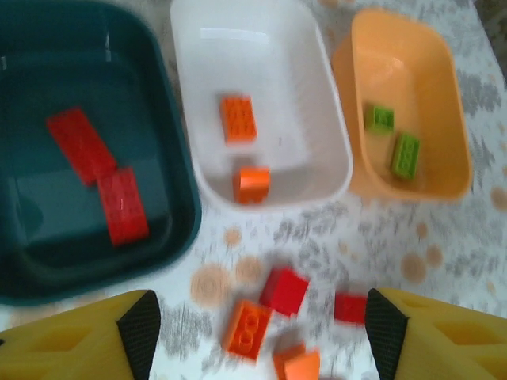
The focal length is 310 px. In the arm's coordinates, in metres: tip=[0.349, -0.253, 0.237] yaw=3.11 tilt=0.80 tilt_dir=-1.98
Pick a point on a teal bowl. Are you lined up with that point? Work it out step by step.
Teal bowl: pixel (48, 237)
Going straight down, the gripper lands at: (179, 286)
Gap right in the image ≈ -0.115 m
Gap up in the image ≈ 0.042 m
Image right, in the arm's axes = (cos(yaw), sin(yaw)) = (cos(3.11), sin(3.11)) = (-1.000, 0.032)
Image up, in the arm's axes = (-sin(yaw), cos(yaw)) = (-0.032, -1.000)
Move = gap right * image right + gap up * image up = -0.115 * (-1.000, 0.032) + 0.042 * (-0.032, -1.000) = (0.114, -0.046) m
New position = tip + move = (0.349, -0.253) + (0.114, -0.046) = (0.463, -0.299) m
Length of the move = sqrt(0.114^2 + (-0.046)^2) = 0.123 m
Lined up (within 0.02 m)? 0.123 >= 0.02, so no
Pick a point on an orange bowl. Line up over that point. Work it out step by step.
Orange bowl: pixel (444, 94)
Going straight down, the gripper lands at: (179, 286)
Gap right in the image ≈ 0.329 m
Gap up in the image ≈ 0.244 m
Image right, in the arm's axes = (cos(yaw), sin(yaw)) = (cos(3.11), sin(3.11)) = (-1.000, 0.032)
Image up, in the arm's axes = (-sin(yaw), cos(yaw)) = (-0.032, -1.000)
Move = gap right * image right + gap up * image up = 0.329 * (-1.000, 0.032) + 0.244 * (-0.032, -1.000) = (-0.337, -0.233) m
New position = tip + move = (0.349, -0.253) + (-0.337, -0.233) = (0.012, -0.486) m
Length of the move = sqrt((-0.337)^2 + (-0.233)^2) = 0.410 m
Lined up to begin with (within 0.02 m)? 0.410 >= 0.02, so no
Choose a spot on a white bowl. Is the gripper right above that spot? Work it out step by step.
White bowl: pixel (301, 72)
Going straight down, the gripper lands at: (179, 286)
Gap right in the image ≈ 0.126 m
Gap up in the image ≈ 0.246 m
Image right, in the arm's axes = (cos(yaw), sin(yaw)) = (cos(3.11), sin(3.11)) = (-1.000, 0.032)
Image up, in the arm's axes = (-sin(yaw), cos(yaw)) = (-0.032, -1.000)
Move = gap right * image right + gap up * image up = 0.126 * (-1.000, 0.032) + 0.246 * (-0.032, -1.000) = (-0.134, -0.242) m
New position = tip + move = (0.349, -0.253) + (-0.134, -0.242) = (0.215, -0.495) m
Length of the move = sqrt((-0.134)^2 + (-0.242)^2) = 0.277 m
Lined up (within 0.02 m)? 0.277 >= 0.02, so no
